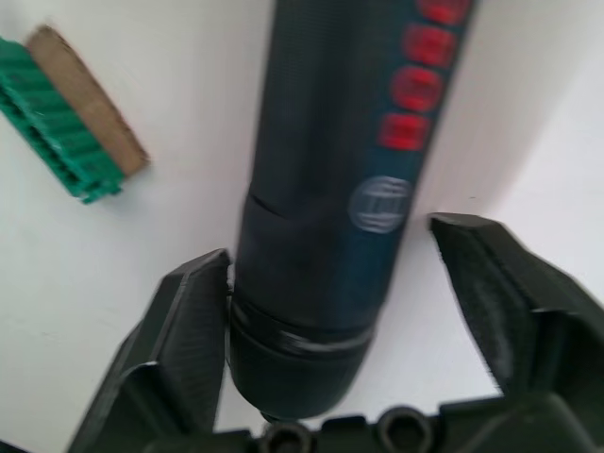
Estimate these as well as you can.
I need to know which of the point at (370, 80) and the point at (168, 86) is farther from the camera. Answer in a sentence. It's the point at (168, 86).
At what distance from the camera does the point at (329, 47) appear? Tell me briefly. Around 6.3 centimetres.
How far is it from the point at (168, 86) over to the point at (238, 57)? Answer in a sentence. I'd say 2.1 centimetres.
